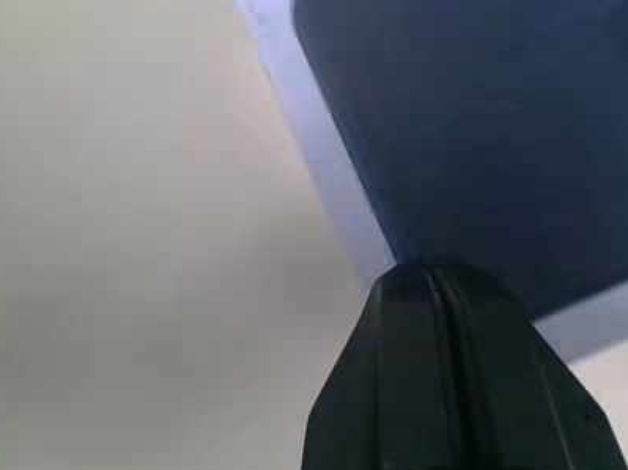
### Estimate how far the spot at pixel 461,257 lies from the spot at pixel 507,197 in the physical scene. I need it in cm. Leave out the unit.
1.2

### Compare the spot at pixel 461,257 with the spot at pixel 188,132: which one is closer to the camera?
spot at pixel 461,257

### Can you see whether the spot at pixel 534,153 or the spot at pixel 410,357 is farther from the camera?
spot at pixel 534,153

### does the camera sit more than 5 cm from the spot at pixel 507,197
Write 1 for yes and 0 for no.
1

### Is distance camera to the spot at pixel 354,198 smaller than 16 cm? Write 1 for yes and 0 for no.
1

